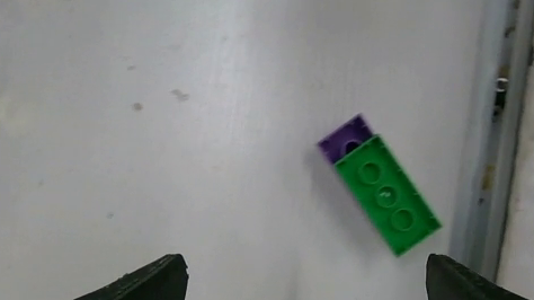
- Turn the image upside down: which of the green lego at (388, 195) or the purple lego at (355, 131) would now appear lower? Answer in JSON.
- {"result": "the purple lego"}
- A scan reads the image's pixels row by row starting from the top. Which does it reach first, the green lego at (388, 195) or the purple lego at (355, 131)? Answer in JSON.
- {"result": "the purple lego"}
